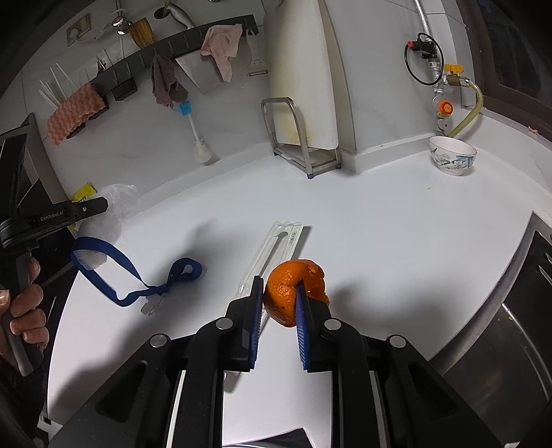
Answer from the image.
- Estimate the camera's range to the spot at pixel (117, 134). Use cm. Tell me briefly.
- The depth is 40.4 cm.
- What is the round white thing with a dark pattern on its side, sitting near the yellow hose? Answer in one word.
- Bowl
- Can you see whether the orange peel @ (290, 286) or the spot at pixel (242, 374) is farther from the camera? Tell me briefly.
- Farther: the spot at pixel (242, 374)
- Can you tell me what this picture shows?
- A black gripper holds a crumpled orange item above a white kitchen counter, with a cutting board in a metal stand, cloths and utensils hanging on the wall, and a hand holding another black device at the left.
